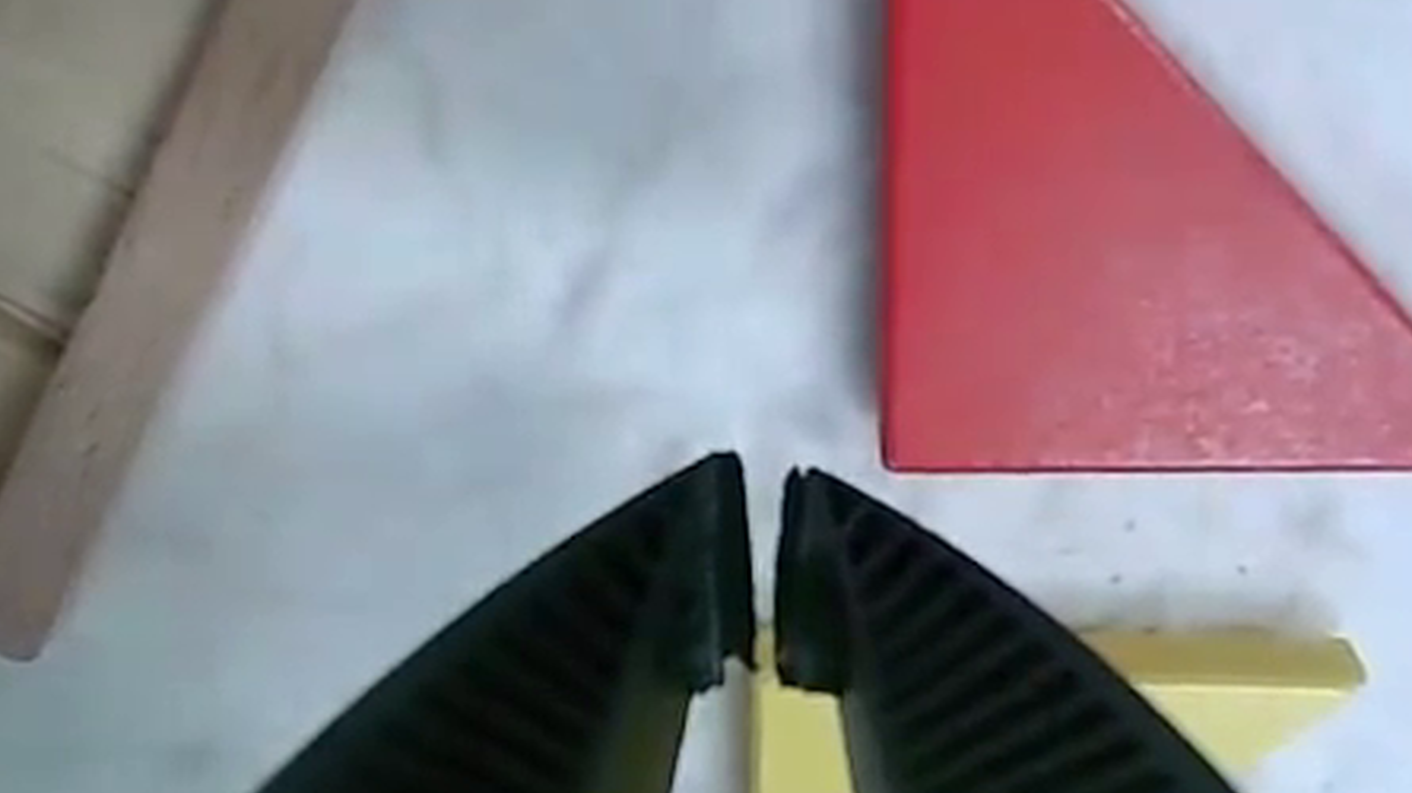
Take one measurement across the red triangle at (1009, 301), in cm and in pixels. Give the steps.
Physical span ~ 4.4 cm
Endpoints: (882, 418), (1219, 110)
Span in the image = sqrt((1219 - 882)**2 + (418 - 110)**2) = 457 px
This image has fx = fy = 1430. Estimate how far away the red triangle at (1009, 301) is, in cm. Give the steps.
Distance = focal length * physical span / span in the image = 1430 * 4.4 / 457 = 13.8 cm
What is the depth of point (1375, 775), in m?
0.17
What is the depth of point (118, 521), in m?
0.16
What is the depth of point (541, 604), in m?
0.11
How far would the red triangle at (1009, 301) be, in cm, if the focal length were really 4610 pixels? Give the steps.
Distance = focal length * physical span / span in the image = 4610 * 4.4 / 457 = 44.4 cm
